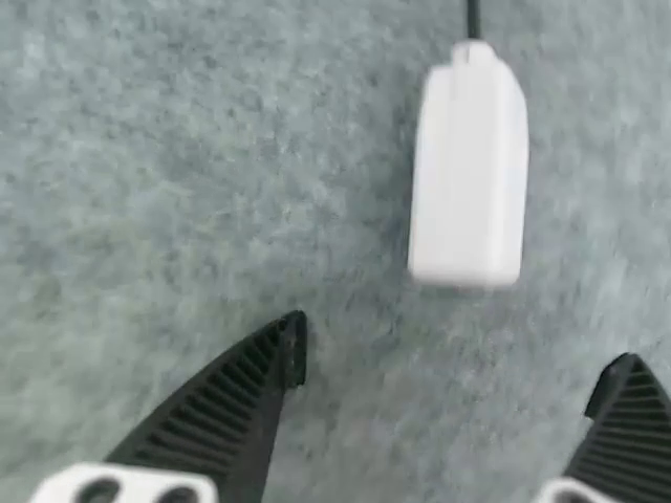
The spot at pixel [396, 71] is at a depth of 14.0 centimeters.
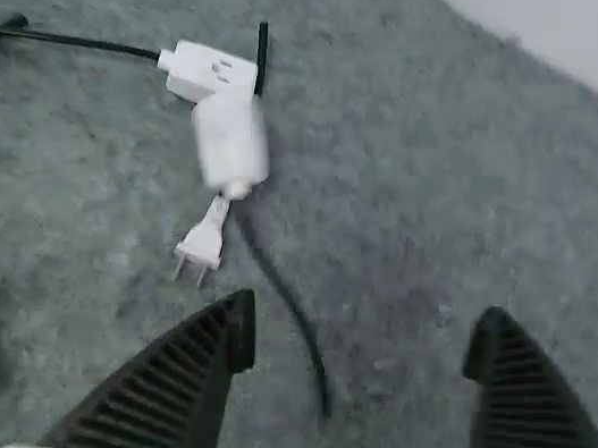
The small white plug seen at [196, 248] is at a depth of 26.8 centimeters.
